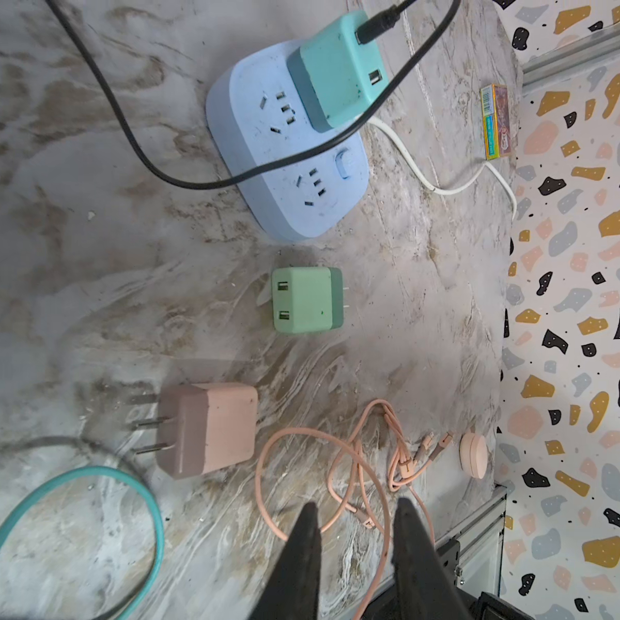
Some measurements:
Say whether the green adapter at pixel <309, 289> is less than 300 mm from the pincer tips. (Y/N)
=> Y
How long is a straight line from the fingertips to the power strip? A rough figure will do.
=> ~171 mm
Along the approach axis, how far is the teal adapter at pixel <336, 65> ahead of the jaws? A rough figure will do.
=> ~160 mm
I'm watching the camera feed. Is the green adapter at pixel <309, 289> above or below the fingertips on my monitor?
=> above
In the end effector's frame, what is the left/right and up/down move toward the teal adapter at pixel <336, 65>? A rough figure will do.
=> left 9 mm, up 118 mm
